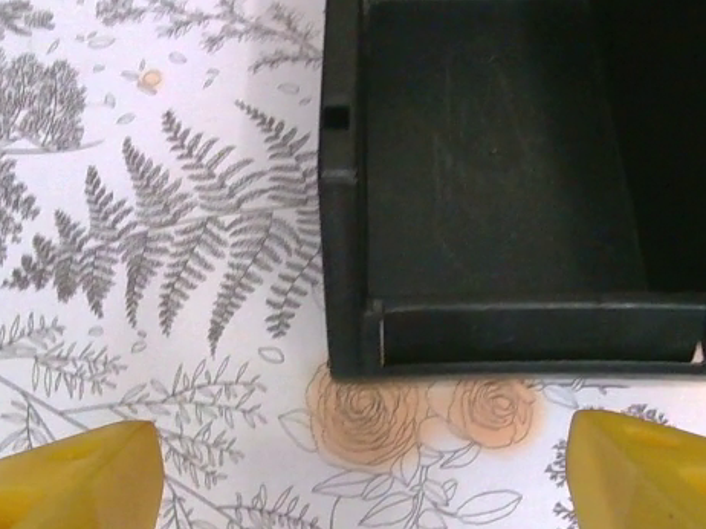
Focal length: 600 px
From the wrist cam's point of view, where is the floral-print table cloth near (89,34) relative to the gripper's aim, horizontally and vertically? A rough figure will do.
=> left: 118 mm and up: 34 mm
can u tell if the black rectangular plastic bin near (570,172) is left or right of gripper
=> right
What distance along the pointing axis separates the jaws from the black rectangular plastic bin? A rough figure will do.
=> roughly 143 mm
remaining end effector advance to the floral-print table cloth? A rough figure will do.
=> roughly 202 mm
